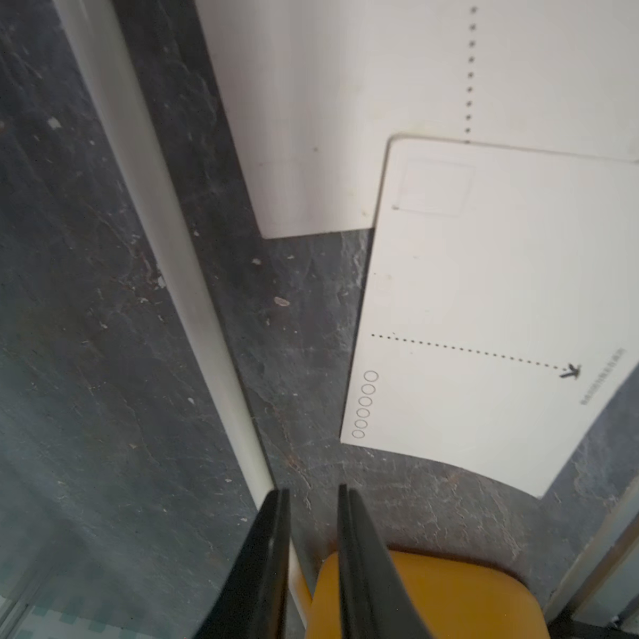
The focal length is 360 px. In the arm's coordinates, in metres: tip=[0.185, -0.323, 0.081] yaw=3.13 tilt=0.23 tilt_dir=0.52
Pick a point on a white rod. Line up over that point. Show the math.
White rod: pixel (154, 191)
Going straight down, the gripper lands at: (341, 343)
Error right in the picture ≈ -0.072 m
Error up in the picture ≈ 0.057 m
Picture right, in the arm's axes = (cos(yaw), sin(yaw)) = (cos(3.13), sin(3.13)) = (-1.000, 0.012)
Picture up, in the arm's axes = (-sin(yaw), cos(yaw)) = (-0.012, -1.000)
Move = error right × picture right + error up × picture up = -0.072 × (-1.000, 0.012) + 0.057 × (-0.012, -1.000) = (0.071, -0.058) m
New position = tip + move = (0.185, -0.323) + (0.071, -0.058) = (0.256, -0.381) m
Distance to move = √(0.071² + (-0.058)²) = 0.092 m
Lined up before moving (within 0.02 m)? 0.092 ≥ 0.02, so no
